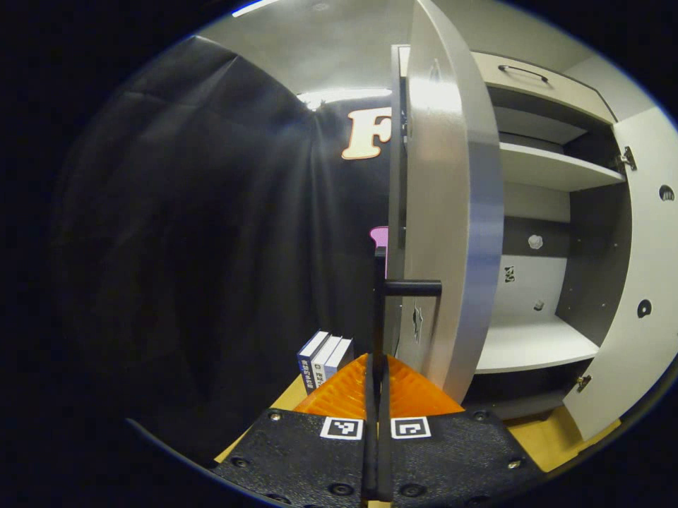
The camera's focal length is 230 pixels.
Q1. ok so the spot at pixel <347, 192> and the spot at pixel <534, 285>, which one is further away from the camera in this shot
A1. the spot at pixel <347, 192>

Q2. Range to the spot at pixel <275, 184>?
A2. 774 mm

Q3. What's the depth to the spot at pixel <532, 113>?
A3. 239 mm

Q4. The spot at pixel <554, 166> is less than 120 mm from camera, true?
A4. no

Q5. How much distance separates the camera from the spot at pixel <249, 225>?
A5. 711 mm

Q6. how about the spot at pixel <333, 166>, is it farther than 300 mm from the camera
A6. yes

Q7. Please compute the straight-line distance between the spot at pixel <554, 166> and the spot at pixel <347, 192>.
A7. 648 mm

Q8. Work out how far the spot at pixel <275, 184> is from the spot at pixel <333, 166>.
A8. 228 mm

